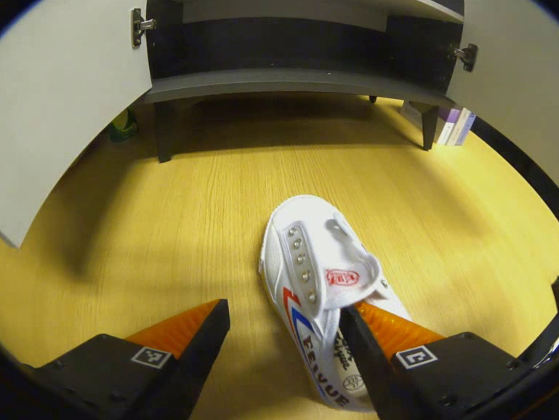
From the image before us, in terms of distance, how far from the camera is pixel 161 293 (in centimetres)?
18.7

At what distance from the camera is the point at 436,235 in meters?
0.24

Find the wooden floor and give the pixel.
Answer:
(168, 221)

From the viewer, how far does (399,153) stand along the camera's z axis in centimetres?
36.2

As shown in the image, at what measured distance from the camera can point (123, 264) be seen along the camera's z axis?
0.662 ft

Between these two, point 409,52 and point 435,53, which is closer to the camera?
point 435,53

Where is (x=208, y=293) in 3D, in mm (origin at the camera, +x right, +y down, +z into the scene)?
(-64, 87, 192)

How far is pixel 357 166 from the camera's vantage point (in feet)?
1.07

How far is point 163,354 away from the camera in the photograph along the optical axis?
0.07 m

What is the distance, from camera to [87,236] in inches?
8.59

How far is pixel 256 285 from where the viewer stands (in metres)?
0.20

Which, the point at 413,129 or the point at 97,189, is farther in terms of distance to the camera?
the point at 413,129

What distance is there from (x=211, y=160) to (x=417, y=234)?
302 mm

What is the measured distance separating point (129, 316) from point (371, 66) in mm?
612

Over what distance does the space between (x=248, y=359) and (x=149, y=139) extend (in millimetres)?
416

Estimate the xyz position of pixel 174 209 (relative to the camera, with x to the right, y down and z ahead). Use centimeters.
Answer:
(-12.6, 0.0, 25.8)

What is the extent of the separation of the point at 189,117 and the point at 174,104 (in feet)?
0.61

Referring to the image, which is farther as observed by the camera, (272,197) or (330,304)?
(272,197)
